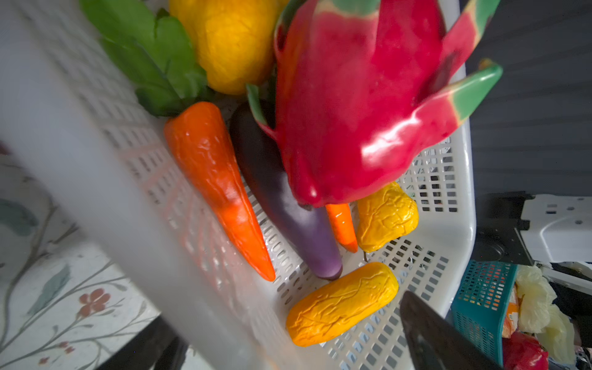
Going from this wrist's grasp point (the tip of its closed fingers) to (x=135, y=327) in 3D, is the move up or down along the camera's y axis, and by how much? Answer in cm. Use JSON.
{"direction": "down", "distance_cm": 4.3}

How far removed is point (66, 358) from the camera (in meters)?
0.126

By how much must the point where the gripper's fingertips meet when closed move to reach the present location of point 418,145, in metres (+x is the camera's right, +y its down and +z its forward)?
(0.057, -0.068, 0.001)

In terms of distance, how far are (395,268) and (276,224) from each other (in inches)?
6.72

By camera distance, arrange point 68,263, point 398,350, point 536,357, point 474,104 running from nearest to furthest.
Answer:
point 474,104, point 68,263, point 398,350, point 536,357

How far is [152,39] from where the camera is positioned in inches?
3.93

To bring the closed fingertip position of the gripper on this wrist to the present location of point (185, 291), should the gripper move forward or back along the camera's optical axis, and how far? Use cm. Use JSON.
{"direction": "back", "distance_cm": 2.8}

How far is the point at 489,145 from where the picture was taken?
50.9 centimetres

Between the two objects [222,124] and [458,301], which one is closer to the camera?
[222,124]

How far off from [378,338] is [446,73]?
0.715 feet

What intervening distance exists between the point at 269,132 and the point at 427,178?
214 mm

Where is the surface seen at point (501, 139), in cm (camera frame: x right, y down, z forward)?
(48.3, -10.1, 48.6)

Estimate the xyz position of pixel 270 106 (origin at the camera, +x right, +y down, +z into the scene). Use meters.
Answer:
(-0.016, -0.044, 0.125)

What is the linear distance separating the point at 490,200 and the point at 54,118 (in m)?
0.406

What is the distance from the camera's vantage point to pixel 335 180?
97 millimetres

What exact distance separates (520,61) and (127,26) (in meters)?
0.622

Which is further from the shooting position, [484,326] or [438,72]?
[484,326]

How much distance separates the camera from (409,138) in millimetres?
89

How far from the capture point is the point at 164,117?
5.03 inches

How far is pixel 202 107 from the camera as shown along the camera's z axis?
12.1 cm

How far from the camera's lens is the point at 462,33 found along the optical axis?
0.289ft

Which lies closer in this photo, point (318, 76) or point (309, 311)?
point (318, 76)

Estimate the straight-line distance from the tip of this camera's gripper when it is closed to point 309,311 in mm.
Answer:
117

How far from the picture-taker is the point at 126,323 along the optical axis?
142 mm

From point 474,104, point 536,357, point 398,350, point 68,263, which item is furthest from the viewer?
point 536,357

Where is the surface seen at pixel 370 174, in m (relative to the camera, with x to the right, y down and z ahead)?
(0.034, -0.005, 0.094)
